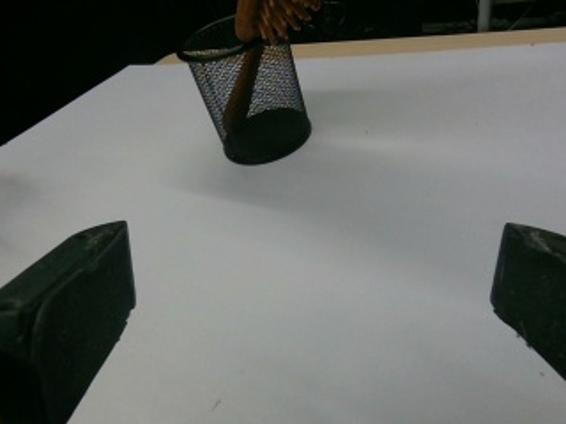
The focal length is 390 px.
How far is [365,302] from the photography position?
0.201 m

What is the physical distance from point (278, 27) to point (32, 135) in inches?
17.32

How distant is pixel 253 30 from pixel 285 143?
9.2cm

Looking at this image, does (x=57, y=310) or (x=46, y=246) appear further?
(x=46, y=246)

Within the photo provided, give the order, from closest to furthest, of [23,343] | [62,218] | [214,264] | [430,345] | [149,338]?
[23,343] → [430,345] → [149,338] → [214,264] → [62,218]

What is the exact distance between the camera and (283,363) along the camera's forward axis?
18.9cm

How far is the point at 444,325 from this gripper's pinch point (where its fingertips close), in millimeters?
108

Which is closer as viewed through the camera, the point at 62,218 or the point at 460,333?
the point at 460,333

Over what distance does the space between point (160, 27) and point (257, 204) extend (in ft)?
5.034

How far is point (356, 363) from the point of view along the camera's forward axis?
0.179 metres

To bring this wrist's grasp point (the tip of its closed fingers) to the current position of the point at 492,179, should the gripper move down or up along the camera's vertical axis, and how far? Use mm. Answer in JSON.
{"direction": "up", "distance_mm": 27}

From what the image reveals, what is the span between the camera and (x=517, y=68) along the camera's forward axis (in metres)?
0.327

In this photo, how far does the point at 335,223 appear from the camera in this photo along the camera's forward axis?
250mm

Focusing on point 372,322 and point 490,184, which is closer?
point 372,322

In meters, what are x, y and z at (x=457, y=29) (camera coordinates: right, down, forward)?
(0.827, -0.870, 1.825)

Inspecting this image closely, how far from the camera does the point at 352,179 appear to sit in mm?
278

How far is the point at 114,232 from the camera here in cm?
8.1

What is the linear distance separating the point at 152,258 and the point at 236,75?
14.4cm

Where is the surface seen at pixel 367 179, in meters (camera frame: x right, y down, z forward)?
(0.059, -0.023, 0.274)

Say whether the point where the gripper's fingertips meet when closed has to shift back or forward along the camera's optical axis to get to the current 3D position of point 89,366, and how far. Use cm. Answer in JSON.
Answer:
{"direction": "back", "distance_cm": 4.2}

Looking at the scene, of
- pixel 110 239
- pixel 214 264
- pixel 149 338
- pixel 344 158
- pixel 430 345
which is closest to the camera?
pixel 110 239

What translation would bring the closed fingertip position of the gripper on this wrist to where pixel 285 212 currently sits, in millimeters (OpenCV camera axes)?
(-5, -6, 158)

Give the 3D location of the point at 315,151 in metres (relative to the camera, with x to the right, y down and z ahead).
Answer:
(0.027, -0.050, 0.317)

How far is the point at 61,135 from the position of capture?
501 mm

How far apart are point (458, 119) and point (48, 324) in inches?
12.05

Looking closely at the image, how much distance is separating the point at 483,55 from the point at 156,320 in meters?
0.360

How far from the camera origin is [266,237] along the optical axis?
0.847 ft
